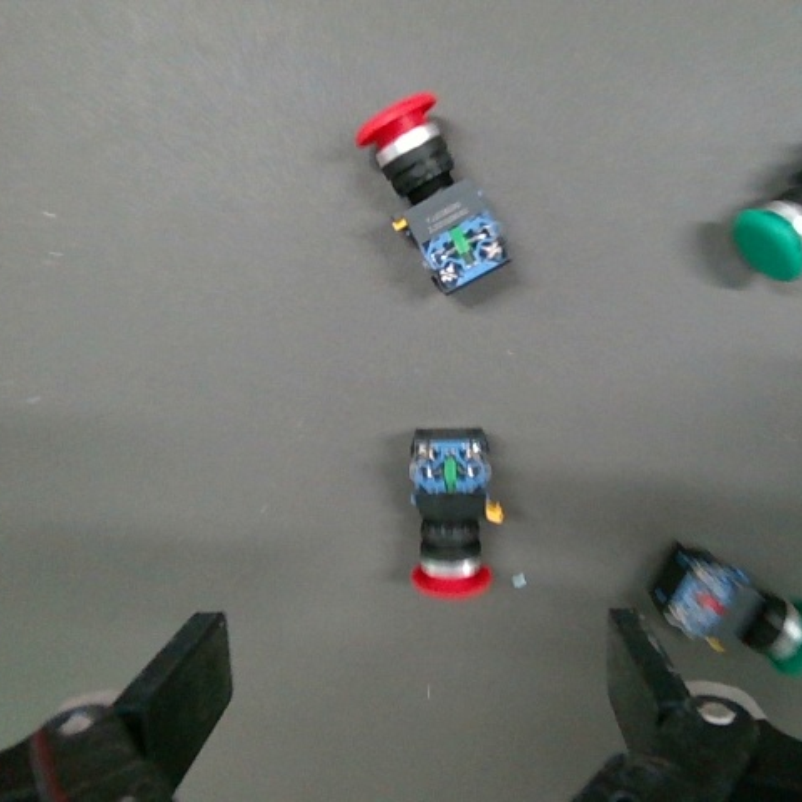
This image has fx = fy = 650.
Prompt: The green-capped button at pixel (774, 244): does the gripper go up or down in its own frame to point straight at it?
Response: The gripper should go up.

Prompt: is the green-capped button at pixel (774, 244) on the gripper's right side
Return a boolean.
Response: True

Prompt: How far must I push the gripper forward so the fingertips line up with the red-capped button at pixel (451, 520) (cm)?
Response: 13.7cm ahead.

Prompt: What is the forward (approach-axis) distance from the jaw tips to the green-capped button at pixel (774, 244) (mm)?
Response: Around 135mm forward.

